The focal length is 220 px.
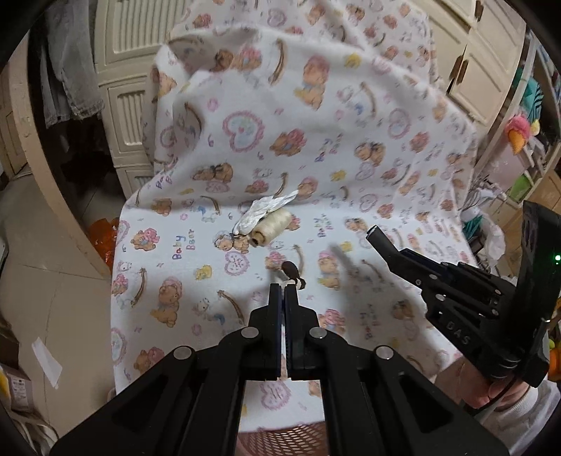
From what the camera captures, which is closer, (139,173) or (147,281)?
(147,281)

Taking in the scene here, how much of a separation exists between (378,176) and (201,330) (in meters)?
0.259

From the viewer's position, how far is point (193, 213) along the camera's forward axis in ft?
0.790

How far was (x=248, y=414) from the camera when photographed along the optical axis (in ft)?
0.416

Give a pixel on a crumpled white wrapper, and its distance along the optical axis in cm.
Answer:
[268, 209], 23.1 cm

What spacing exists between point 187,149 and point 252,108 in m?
0.075

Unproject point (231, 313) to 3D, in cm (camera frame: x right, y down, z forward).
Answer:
(-4.3, 7.1, 18.1)

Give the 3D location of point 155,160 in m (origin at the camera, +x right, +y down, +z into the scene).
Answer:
(-0.159, -0.095, 0.233)

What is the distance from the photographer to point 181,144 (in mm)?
193

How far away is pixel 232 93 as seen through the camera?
133mm

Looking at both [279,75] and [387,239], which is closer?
[279,75]

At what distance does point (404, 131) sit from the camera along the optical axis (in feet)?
0.637

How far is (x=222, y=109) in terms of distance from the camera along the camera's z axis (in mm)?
138

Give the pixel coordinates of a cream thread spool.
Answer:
(272,227)

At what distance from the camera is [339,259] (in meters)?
0.243

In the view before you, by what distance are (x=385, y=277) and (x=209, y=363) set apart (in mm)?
235

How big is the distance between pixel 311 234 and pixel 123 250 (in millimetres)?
219

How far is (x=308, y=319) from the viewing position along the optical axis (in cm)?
9.0

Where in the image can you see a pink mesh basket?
(284, 440)

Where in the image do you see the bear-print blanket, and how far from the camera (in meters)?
(316, 147), 0.195 meters

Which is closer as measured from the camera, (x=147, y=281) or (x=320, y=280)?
(x=147, y=281)
